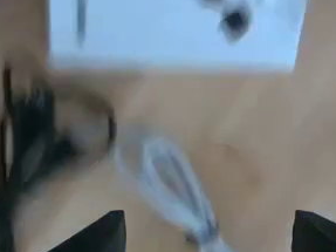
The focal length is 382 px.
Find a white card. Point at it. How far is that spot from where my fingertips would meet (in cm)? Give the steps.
Where the fingertips would meet: at (219, 233), depth ≈ 10.9 cm
White card: at (172, 9), depth ≈ 15.8 cm
Ahead = object depth − fingertip depth = 15.8 − 10.9 = 4.9 cm
Right of the fingertips ≈ -1.4 cm
Down from the fingertips ≈ -8.4 cm
Distance = √(ahead² + right² + down²) = √(4.9² + (-1.4)² + (-8.4)²) = 9.8 cm
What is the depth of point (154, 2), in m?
0.155
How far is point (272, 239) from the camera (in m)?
0.226
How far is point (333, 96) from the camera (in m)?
0.211
